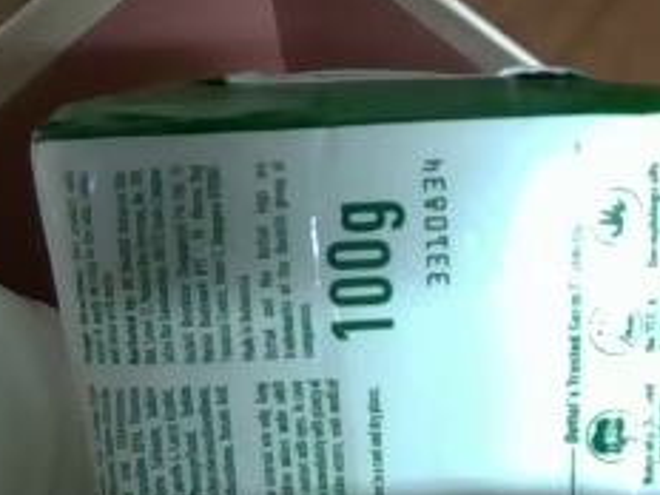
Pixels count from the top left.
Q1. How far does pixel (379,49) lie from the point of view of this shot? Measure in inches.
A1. Around 6.8 inches.

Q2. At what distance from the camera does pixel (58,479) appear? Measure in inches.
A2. About 4.0 inches.

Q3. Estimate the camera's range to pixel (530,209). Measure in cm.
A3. The camera is 6.7 centimetres from pixel (530,209).

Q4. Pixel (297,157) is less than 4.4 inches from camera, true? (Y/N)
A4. Y.

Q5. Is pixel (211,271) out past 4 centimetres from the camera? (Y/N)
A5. Y.

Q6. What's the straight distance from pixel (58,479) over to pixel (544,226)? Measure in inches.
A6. It's about 2.5 inches.

